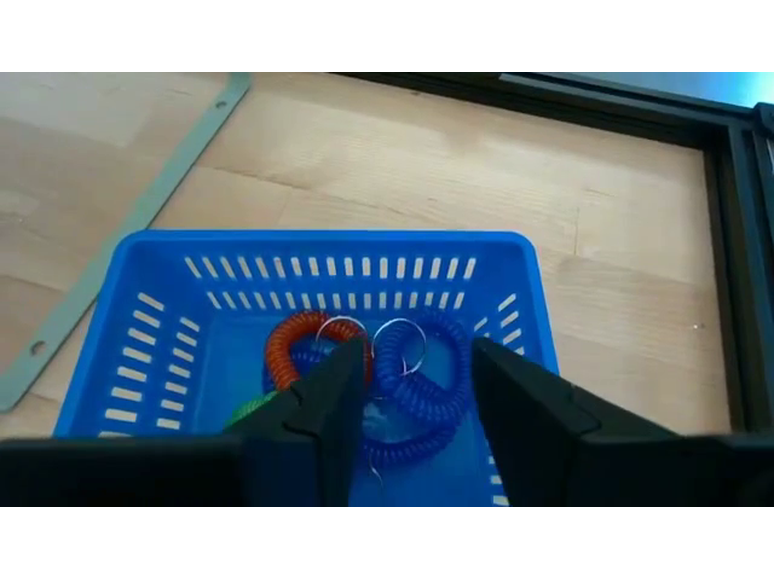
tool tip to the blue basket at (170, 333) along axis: 4.6 centimeters
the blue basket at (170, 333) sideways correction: left: 9.8 centimeters
